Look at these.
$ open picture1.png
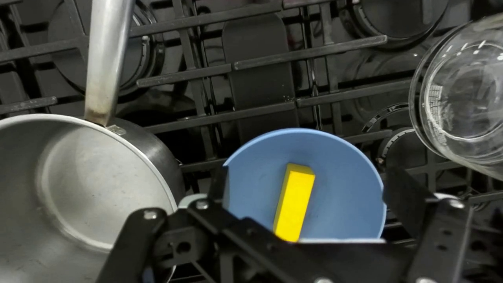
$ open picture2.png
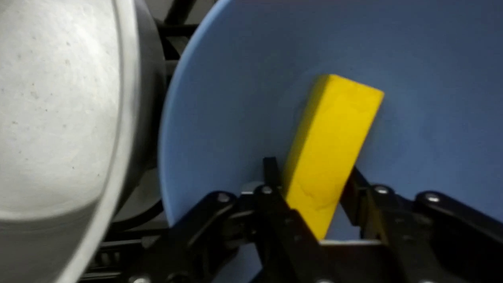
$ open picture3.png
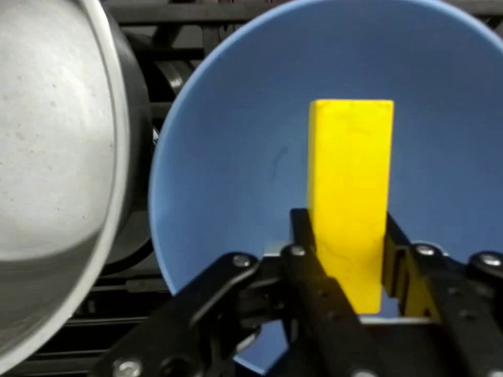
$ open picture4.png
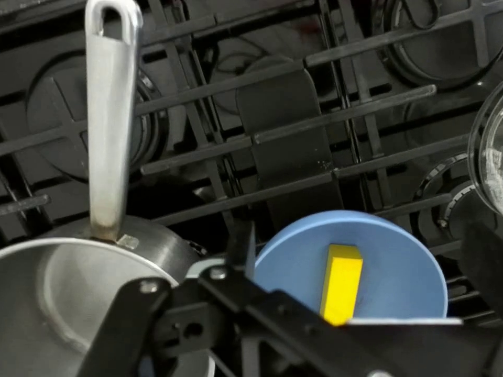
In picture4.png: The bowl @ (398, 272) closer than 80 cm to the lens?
Yes
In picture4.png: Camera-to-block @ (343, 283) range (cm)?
I'd say 33.5 cm.
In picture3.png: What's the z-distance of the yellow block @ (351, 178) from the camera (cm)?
I'd say 14.4 cm.
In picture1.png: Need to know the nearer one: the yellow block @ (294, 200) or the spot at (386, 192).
It looks like the spot at (386, 192) is nearer.
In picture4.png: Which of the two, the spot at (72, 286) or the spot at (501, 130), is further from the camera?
My answer is the spot at (72, 286).
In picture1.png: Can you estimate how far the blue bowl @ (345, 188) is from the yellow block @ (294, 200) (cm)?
I get 5.5 cm.
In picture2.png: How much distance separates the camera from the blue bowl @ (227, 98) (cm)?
Its depth is about 13.5 cm.
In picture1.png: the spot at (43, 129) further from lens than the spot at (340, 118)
No
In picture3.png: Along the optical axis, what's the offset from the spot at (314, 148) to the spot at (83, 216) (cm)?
The spot at (83, 216) sits 7.9 cm further back.
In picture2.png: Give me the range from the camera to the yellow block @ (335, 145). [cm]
The yellow block @ (335, 145) sits about 14.4 cm away.
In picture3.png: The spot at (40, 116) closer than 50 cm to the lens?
Yes
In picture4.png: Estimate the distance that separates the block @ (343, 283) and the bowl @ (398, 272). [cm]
approx 5.2 cm
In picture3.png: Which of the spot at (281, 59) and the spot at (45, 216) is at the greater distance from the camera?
It would be the spot at (45, 216).
